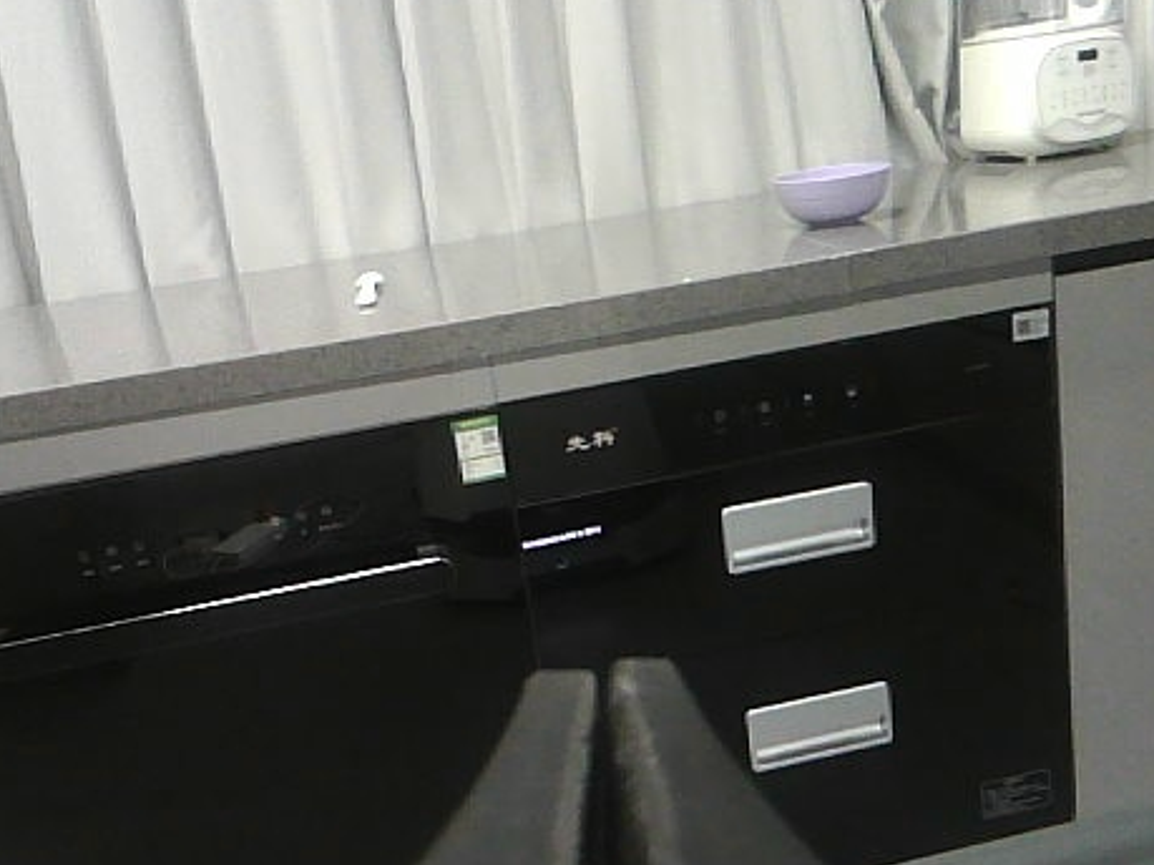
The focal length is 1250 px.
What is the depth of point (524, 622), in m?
1.282
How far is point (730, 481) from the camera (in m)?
1.286
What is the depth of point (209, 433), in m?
1.172
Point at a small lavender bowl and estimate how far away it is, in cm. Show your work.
Position in the image: (825, 197)
Endpoints: (781, 198), (886, 190)
Apparent span = sqrt((886 - 781)**2 + (198 - 190)**2) = 105 px
Real span ~ 11.5 cm
Distance = focal length * real span / apparent span = 1250 * 11.5 / 105 = 136.9 cm
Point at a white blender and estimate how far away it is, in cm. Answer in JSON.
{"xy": [1042, 61], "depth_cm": 165.3}
